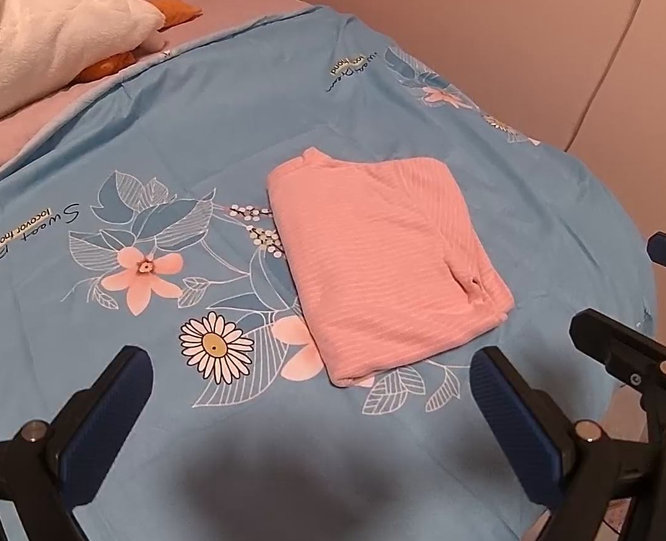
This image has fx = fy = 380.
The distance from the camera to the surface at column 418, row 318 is 12.6 inches.
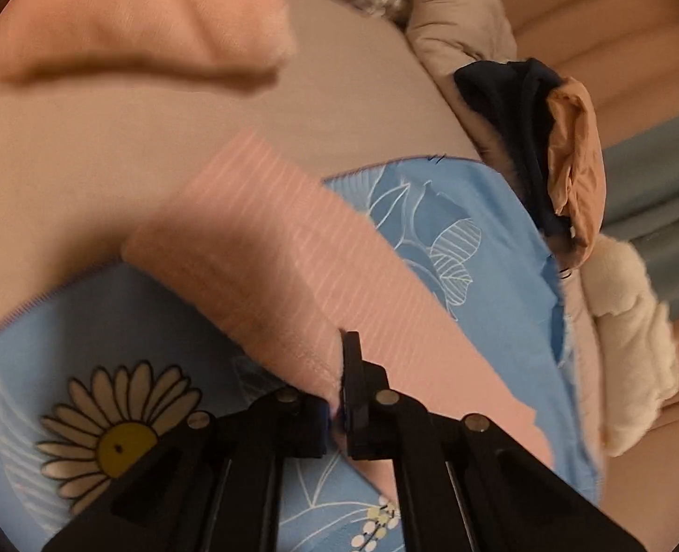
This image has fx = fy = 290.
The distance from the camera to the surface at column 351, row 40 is 9.6 inches.
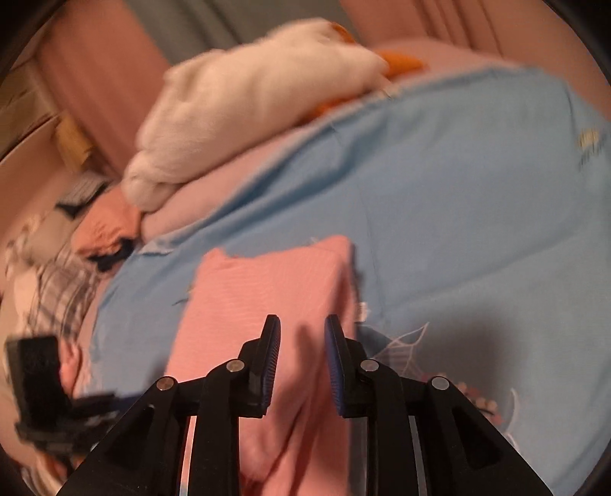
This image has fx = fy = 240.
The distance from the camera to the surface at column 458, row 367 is 4.5 inches.
